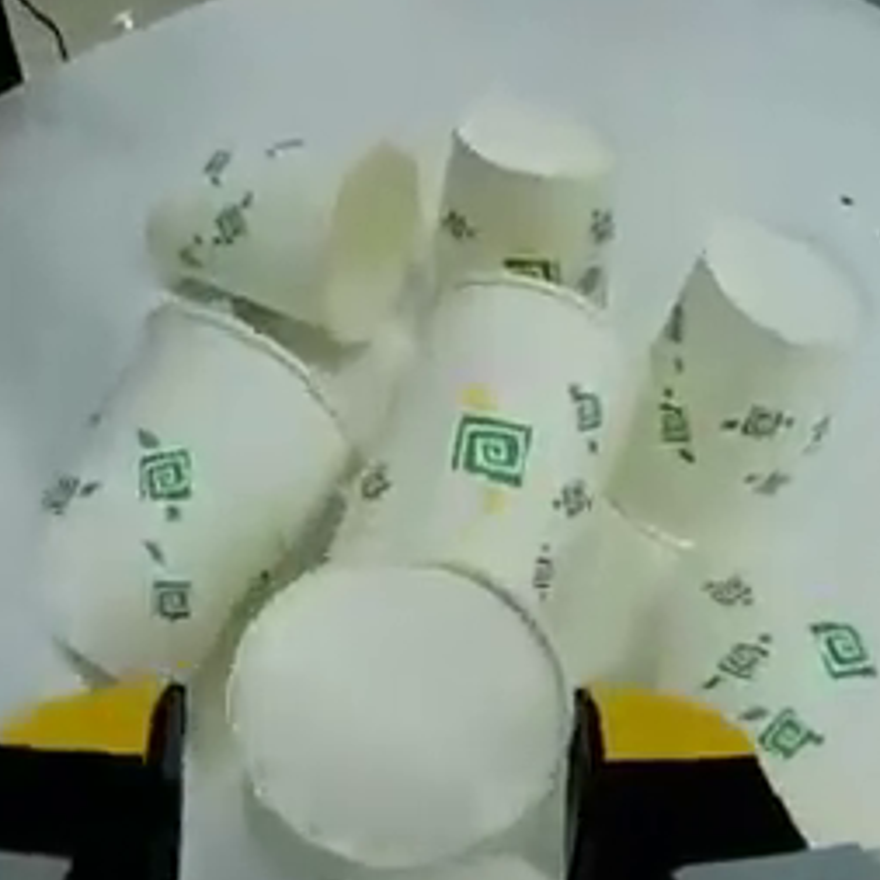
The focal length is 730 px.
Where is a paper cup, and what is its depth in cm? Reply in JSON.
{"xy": [290, 227], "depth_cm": 22.9}
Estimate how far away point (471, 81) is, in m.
0.423
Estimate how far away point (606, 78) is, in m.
0.435
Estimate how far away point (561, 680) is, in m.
0.105
